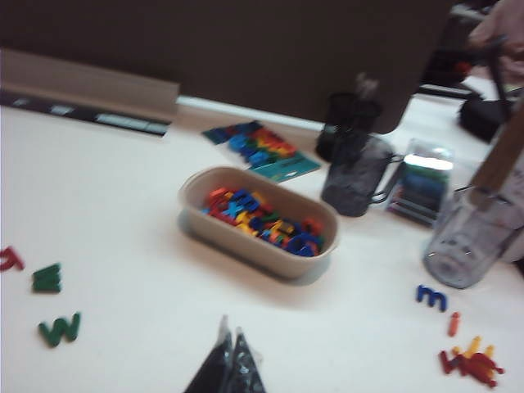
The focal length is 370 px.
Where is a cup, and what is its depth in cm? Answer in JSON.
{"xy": [479, 224], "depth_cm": 40.0}
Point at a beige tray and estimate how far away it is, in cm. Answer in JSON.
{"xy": [297, 208], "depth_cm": 46.7}
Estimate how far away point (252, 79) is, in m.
0.68
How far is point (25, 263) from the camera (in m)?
0.36
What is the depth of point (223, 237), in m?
0.41
